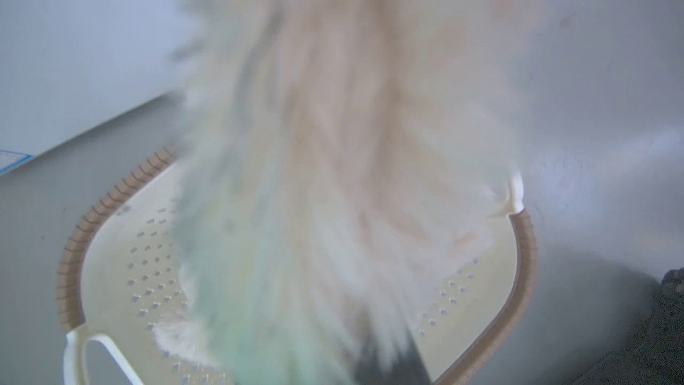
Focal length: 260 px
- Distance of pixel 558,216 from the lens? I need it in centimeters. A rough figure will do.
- 35cm
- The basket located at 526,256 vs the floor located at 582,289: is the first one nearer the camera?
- yes
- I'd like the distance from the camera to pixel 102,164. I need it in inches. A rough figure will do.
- 13in
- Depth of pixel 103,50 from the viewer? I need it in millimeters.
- 219mm
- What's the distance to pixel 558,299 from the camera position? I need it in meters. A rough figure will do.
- 0.34m
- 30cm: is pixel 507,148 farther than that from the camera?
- yes
